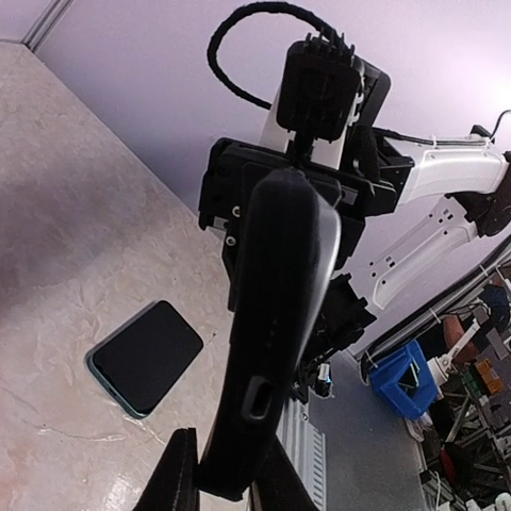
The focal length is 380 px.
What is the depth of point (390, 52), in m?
0.56
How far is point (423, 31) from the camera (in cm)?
53.0
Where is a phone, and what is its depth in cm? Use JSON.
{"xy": [138, 362], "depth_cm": 33.1}
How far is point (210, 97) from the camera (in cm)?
65.3
